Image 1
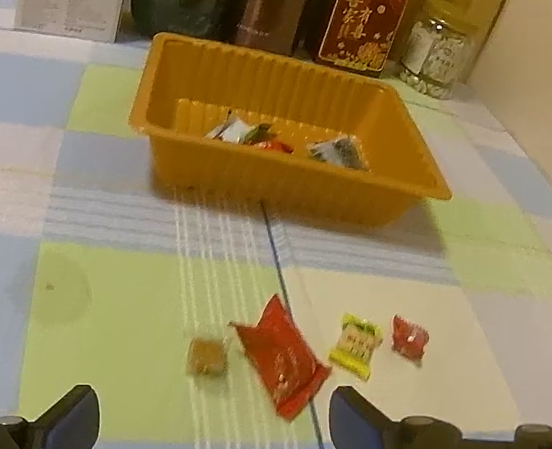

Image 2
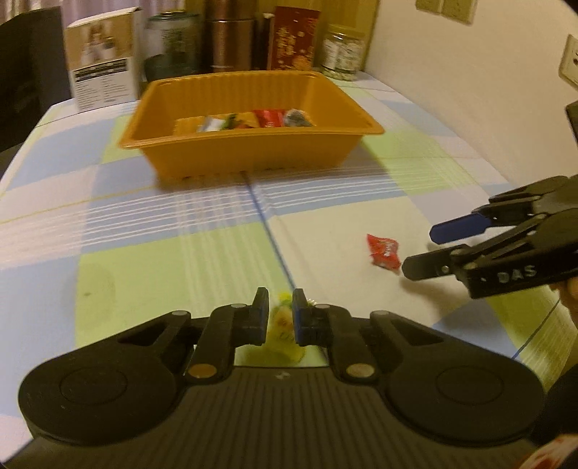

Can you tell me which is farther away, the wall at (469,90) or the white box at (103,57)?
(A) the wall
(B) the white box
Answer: A
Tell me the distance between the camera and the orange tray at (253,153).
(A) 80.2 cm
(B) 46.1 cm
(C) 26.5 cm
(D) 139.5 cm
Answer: C
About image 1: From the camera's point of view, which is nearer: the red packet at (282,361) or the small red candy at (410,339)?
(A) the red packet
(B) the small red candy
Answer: A
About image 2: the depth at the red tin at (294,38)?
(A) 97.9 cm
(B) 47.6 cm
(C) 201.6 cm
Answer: B
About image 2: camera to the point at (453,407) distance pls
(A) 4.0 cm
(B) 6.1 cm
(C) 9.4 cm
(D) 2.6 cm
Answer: A
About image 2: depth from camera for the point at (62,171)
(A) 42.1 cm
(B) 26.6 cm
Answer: B
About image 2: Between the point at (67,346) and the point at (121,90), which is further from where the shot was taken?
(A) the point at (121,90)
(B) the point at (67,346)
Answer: A
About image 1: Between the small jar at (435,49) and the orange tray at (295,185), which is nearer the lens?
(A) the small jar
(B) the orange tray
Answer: B
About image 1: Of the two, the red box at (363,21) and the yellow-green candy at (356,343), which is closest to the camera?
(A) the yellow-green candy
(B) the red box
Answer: A
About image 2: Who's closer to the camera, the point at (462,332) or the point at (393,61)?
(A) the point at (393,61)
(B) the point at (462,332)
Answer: B
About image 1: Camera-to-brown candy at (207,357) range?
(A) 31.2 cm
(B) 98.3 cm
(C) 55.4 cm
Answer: A
